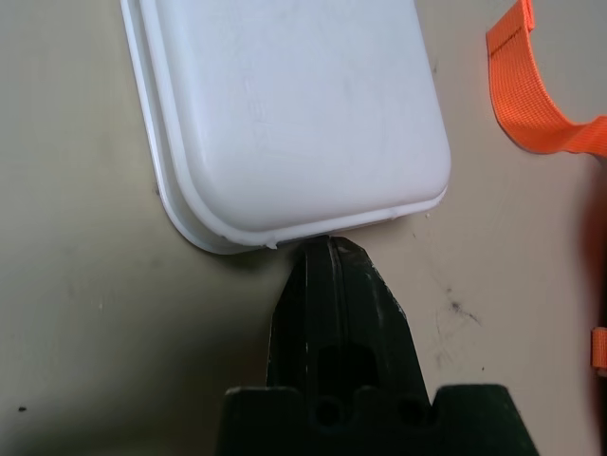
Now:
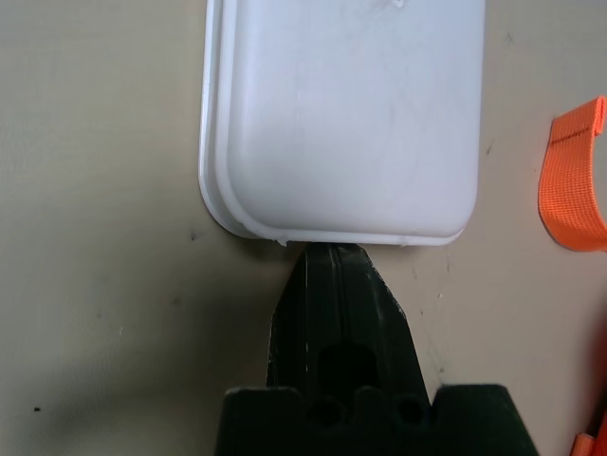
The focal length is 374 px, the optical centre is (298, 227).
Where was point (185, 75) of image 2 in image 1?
[104, 30]
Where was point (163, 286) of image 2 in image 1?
[137, 257]
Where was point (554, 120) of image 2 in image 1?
[487, 33]
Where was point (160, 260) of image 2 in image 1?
[127, 230]
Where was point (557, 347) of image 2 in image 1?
[551, 249]
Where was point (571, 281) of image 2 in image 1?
[546, 184]
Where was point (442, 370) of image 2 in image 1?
[451, 293]
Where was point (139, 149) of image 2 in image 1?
[73, 114]
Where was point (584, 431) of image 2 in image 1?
[597, 325]
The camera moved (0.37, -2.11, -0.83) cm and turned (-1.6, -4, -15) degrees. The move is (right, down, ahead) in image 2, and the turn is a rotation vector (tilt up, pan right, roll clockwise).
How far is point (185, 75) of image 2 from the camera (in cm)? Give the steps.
In image 1: (104, 30)
Lens distortion: small
Corrected for the turn = (104, 30) rotated by (1.6, 4, 15) degrees = (190, -18)
Disparity in y = -18 - 75 = -93 px
Pixels from centre = -18 - 227 = -245 px
Depth = (focal length * move down - pixels from centre * move ahead) / disparity = (374 * (-2.11) - (-245) * (-0.83)) / (-93) = (-789.14 - 203.35) / (-93) = -992.49 / (-93) = 10.7 cm
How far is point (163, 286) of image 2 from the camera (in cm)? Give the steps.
In image 1: (137, 257)
Lens distortion: small
Corrected for the turn = (137, 257) rotated by (1.6, 4, 15) degrees = (166, 208)
Disparity in y = 208 - 286 = -78 px
Pixels from centre = 208 - 227 = -19 px
Depth = (focal length * move down - pixels from centre * move ahead) / disparity = (374 * (-2.11) - (-19) * (-0.83)) / (-78) = (-789.14 - 15.77) / (-78) = -804.91 / (-78) = 10.3 cm
